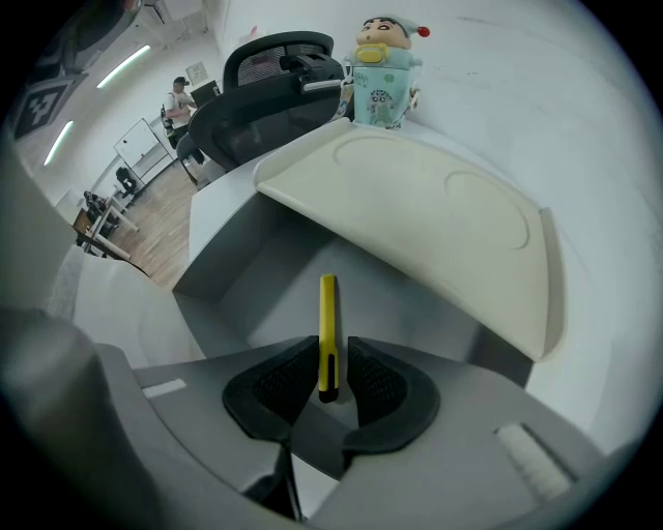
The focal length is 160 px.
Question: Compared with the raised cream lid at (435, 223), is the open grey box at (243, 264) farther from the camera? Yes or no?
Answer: Yes.

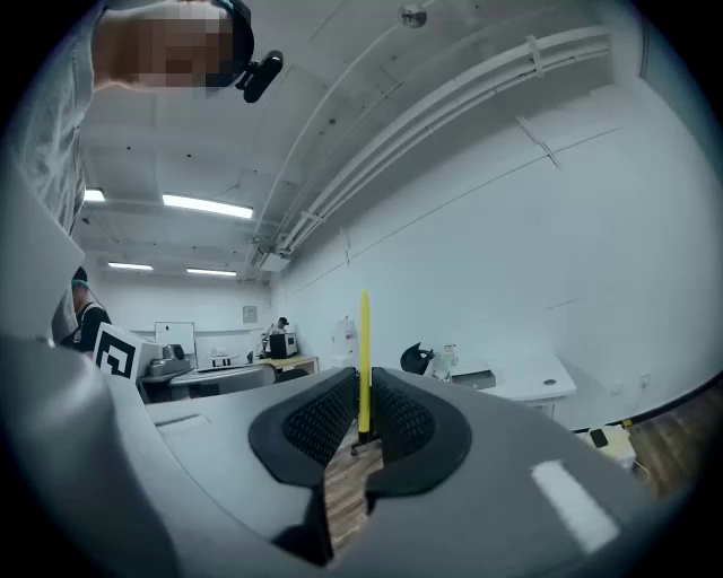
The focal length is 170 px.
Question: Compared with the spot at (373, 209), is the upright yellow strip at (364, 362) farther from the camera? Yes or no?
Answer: No.

